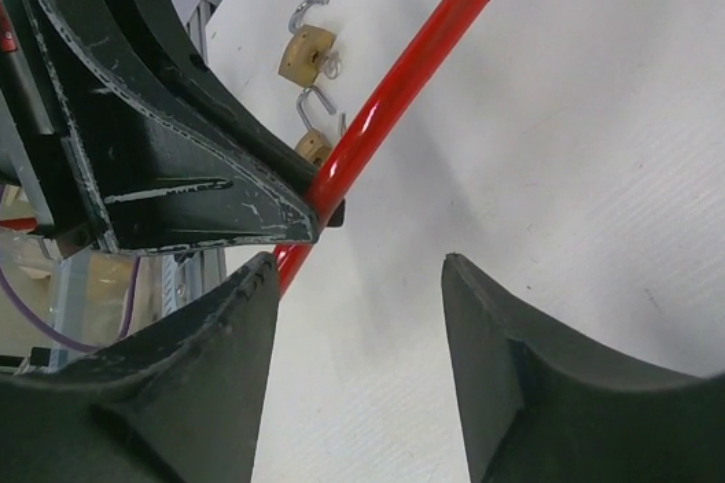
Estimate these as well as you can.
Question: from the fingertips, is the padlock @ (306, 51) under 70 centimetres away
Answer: yes

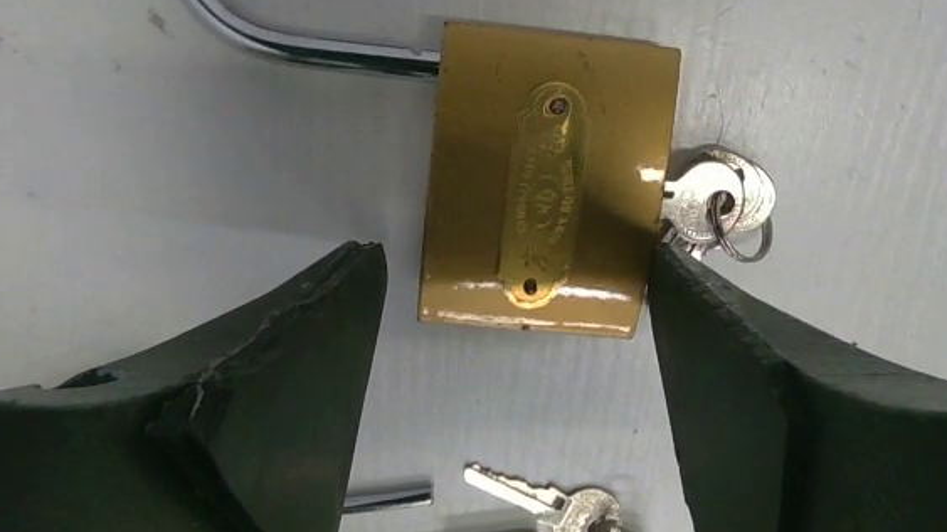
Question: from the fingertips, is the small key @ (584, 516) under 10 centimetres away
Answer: yes

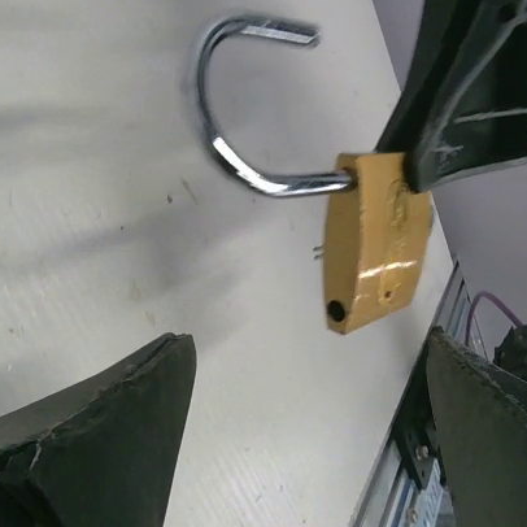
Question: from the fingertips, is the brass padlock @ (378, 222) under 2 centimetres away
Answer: no

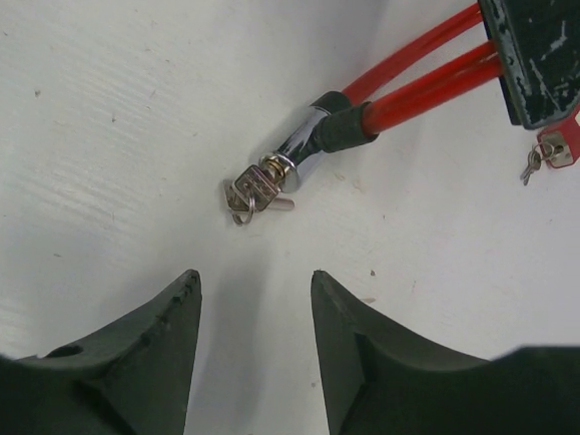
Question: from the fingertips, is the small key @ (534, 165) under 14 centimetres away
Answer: no

